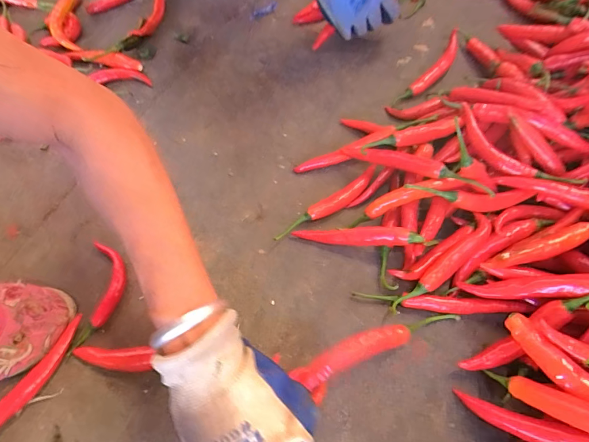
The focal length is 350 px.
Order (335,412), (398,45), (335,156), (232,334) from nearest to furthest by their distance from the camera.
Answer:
1. (232,334)
2. (335,412)
3. (335,156)
4. (398,45)

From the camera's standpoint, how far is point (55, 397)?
0.33 metres

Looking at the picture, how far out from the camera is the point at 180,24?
1.913 feet

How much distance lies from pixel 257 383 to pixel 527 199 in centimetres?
33.5

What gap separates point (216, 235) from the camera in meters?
0.41

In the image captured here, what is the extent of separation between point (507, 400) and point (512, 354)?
3.9cm

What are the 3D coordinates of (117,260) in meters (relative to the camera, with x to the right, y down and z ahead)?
(-0.194, 0.044, 0.386)

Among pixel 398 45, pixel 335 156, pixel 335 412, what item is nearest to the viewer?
pixel 335 412

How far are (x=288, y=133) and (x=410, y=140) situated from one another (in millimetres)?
159

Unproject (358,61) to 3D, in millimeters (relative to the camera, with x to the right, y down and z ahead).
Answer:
(96, -241, 530)

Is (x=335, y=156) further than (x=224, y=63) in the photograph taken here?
No

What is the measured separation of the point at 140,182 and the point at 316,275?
0.20 m

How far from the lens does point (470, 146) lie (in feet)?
1.31

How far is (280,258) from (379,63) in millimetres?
344

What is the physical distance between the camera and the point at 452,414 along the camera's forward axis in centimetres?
31.6

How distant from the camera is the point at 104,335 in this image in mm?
362

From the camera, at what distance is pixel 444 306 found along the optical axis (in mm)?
349

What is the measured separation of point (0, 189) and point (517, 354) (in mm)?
608

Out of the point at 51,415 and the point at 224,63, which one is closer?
the point at 51,415

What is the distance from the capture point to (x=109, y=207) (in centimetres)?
25.2

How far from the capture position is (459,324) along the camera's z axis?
1.143 feet

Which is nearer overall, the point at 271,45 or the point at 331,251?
the point at 331,251

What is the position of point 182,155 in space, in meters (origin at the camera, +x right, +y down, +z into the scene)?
(-0.151, -0.088, 0.472)
